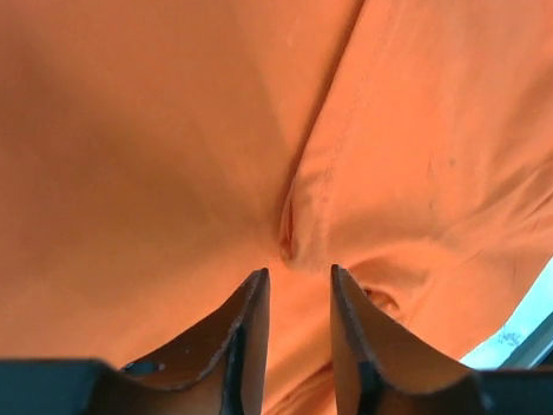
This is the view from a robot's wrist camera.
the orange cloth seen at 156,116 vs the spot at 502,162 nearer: The orange cloth seen at 156,116.
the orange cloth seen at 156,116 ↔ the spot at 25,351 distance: 0.080 m.
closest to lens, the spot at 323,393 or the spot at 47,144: The spot at 47,144.
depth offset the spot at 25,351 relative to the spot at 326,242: -0.043 m.
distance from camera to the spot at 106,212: 0.138 m.
